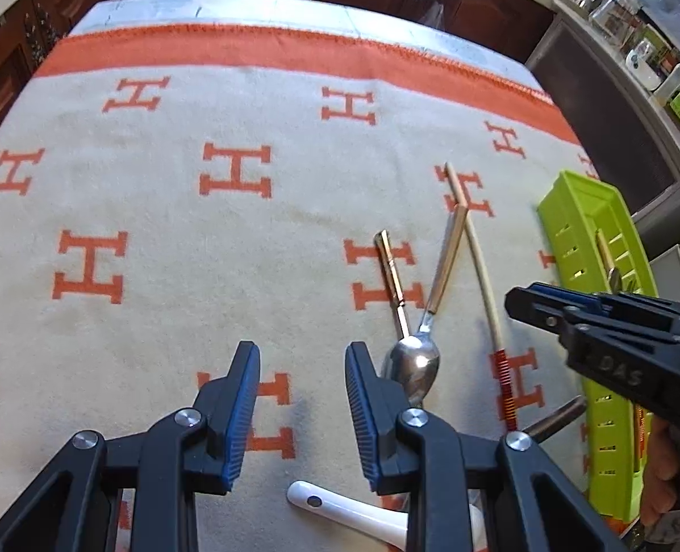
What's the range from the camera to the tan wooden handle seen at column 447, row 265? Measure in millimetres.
~221 mm
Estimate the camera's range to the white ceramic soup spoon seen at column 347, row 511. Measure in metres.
~0.144 m
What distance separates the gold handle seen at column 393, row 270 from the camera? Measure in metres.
~0.208 m
